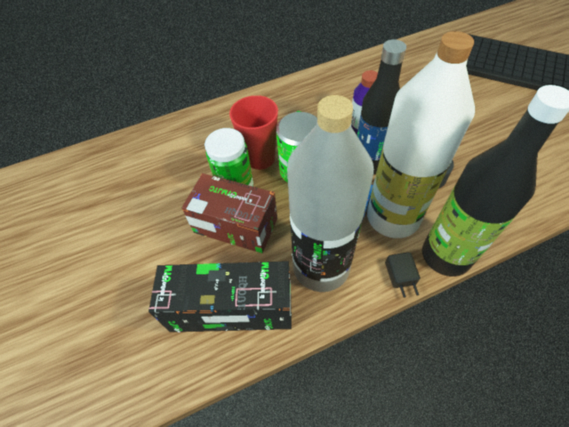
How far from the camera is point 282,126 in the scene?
23.42 inches

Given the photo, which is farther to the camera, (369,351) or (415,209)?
(369,351)

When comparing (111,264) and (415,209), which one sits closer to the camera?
(415,209)

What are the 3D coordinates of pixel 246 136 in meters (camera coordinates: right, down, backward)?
(-0.061, -0.124, -0.610)

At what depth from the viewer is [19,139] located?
2.032 metres

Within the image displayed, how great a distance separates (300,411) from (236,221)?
3.203 ft

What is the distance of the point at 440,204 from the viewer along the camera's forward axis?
0.633 m

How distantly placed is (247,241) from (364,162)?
0.270 metres

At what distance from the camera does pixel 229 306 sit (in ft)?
1.506

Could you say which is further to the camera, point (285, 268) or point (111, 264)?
point (111, 264)

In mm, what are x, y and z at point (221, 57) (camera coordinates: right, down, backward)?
(-390, -972, -2352)

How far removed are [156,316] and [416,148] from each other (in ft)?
1.235

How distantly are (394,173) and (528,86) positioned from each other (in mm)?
503

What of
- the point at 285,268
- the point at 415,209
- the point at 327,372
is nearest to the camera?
the point at 285,268

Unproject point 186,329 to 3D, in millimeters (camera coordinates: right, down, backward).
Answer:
(-136, 161, -524)

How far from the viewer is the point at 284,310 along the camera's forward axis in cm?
46.4

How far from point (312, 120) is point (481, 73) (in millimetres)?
444

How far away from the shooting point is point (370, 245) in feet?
1.959

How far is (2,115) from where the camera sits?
2.145 meters

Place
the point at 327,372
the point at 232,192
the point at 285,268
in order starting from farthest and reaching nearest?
1. the point at 327,372
2. the point at 232,192
3. the point at 285,268

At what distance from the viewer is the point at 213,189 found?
575 mm

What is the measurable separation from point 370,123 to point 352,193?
25.5 cm

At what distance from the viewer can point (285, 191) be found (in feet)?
2.171
